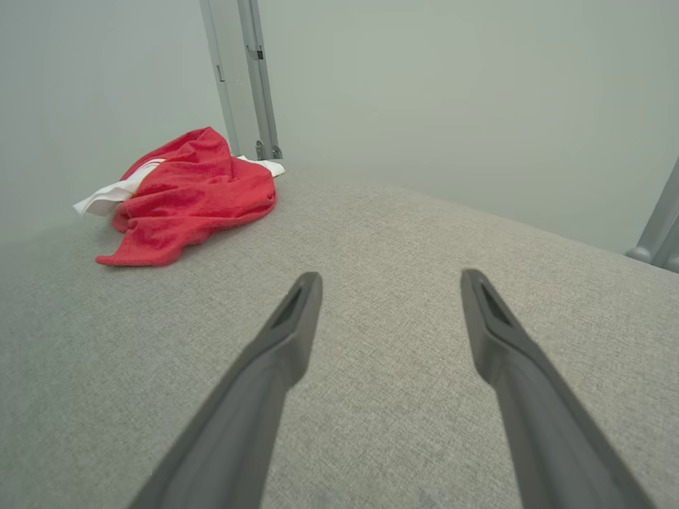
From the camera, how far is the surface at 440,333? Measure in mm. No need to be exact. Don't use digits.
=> Two hundred forty millimetres
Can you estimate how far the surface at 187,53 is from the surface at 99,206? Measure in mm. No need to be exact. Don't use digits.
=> Six hundred sixty-one millimetres
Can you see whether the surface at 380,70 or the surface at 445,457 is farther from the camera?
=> The surface at 380,70
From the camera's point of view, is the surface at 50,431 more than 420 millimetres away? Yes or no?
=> No
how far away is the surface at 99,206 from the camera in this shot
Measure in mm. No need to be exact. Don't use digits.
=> Three hundred sixty-six millimetres
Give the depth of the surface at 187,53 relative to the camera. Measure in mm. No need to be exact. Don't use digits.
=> Eight hundred fifty-six millimetres
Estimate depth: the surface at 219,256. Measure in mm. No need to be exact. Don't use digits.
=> Three hundred forty-six millimetres
